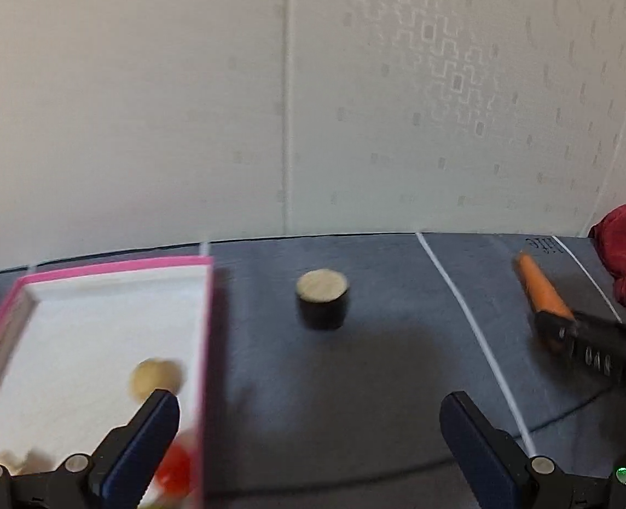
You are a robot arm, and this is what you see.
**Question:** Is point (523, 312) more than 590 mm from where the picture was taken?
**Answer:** Nope

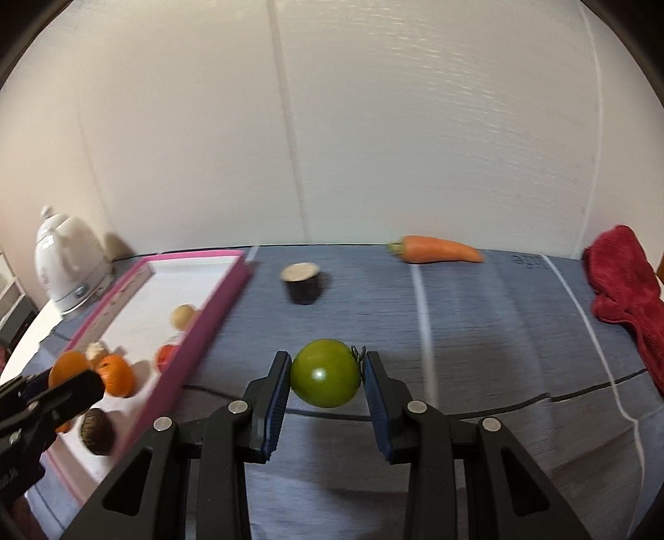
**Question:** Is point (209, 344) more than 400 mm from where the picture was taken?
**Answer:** Nope

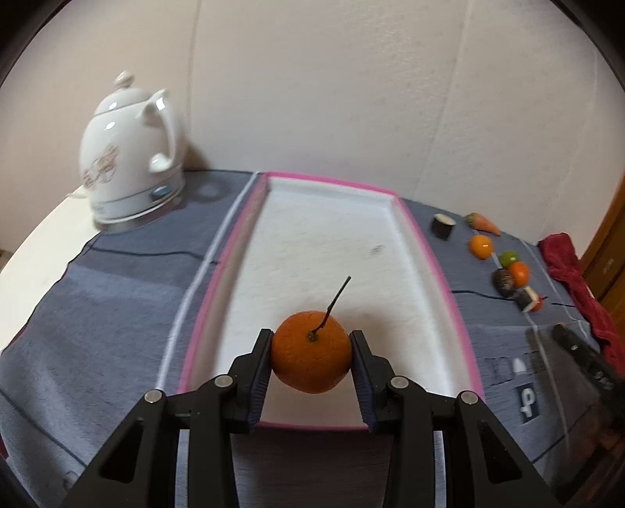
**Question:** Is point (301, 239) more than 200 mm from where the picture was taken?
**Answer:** Yep

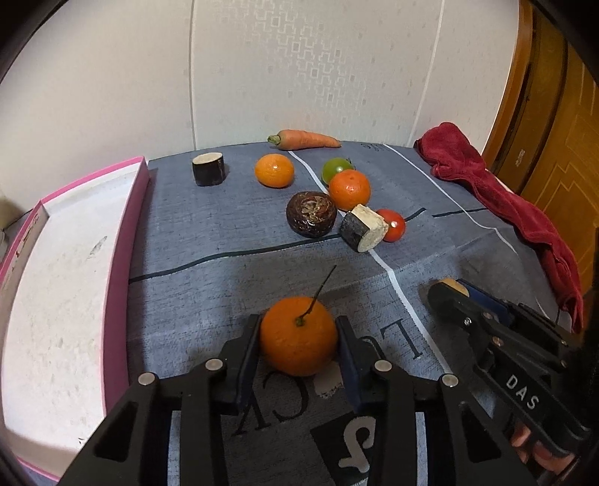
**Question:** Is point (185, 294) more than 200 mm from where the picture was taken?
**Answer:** Nope

